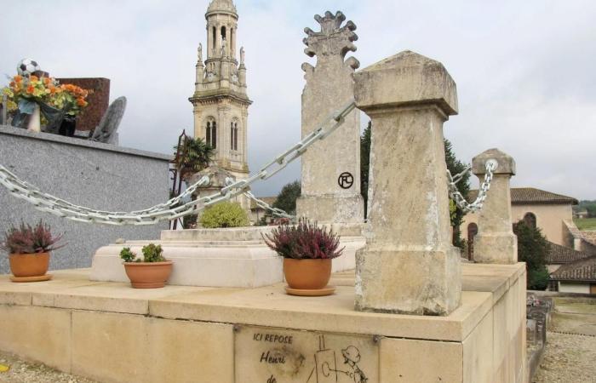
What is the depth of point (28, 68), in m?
8.391
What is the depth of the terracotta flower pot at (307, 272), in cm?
441.8
